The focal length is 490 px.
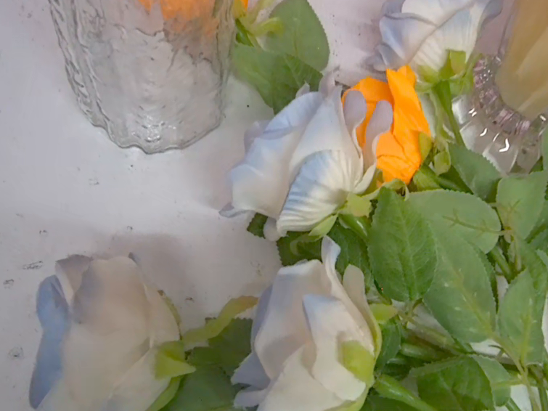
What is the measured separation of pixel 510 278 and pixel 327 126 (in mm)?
129

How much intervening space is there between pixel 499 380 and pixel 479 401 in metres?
0.02

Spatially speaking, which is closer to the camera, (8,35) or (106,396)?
(106,396)

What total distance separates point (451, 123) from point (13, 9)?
0.832ft

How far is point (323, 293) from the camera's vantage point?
186 millimetres

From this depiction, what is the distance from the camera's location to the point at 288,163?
0.695 ft

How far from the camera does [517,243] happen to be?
0.807ft

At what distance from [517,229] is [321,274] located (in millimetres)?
134

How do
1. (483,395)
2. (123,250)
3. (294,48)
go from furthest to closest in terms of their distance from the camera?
(294,48) → (123,250) → (483,395)

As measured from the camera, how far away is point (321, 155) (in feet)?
0.69

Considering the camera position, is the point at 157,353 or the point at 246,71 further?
the point at 246,71

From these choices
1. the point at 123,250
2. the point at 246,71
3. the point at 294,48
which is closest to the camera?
the point at 123,250

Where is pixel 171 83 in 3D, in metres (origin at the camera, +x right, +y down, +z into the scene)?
(-0.043, -0.050, 0.242)

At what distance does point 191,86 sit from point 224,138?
0.05 meters

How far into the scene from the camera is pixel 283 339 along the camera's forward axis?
174 millimetres

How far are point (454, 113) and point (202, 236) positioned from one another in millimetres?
178

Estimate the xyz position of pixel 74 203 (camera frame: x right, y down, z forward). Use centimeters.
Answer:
(-9.4, 0.1, 26.1)

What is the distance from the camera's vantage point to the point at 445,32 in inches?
11.25

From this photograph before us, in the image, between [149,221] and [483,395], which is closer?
[483,395]

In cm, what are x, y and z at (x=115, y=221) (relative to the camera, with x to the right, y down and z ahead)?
(-7.5, 0.9, 26.0)

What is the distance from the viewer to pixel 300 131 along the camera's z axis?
0.691 ft

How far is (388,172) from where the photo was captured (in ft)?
0.84

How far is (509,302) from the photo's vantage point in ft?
0.76
